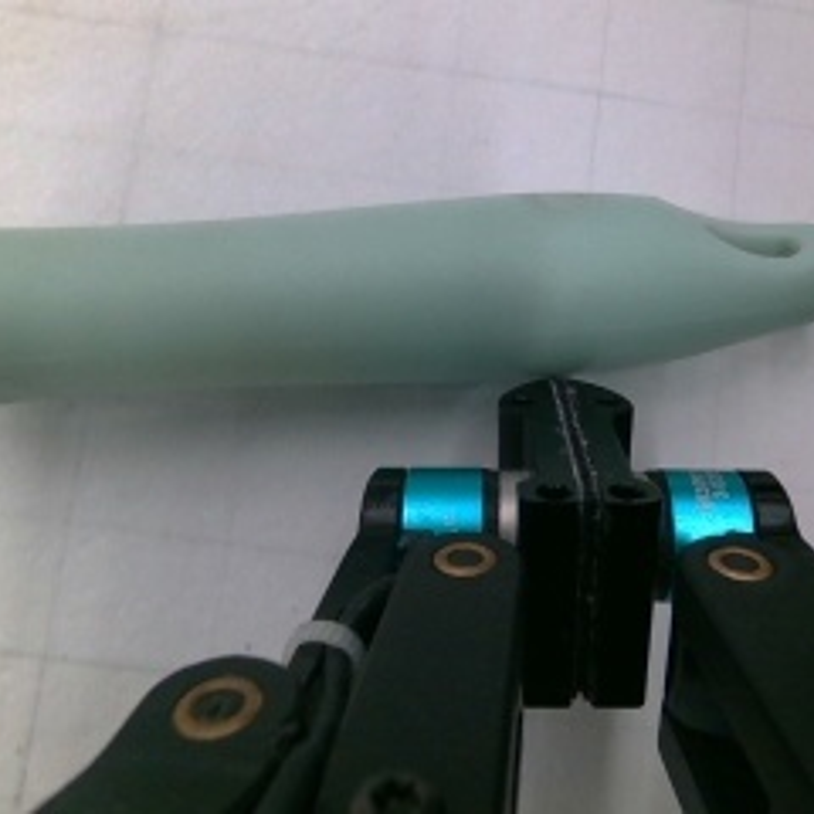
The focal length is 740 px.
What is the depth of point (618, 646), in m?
0.08
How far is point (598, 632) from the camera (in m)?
0.08
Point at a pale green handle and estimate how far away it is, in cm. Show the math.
Position in the image: (510, 286)
Opposite edges: (361, 211), (370, 381)
Size in pixels = √((370 - 361)² + (381 - 211)²) = 170 px
Physical size ≈ 2.3 cm
Distance from the camera = focal length · physical size / size in pixels = 740 · 2.3 / 170 = 10.0 cm
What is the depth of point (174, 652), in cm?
10.7
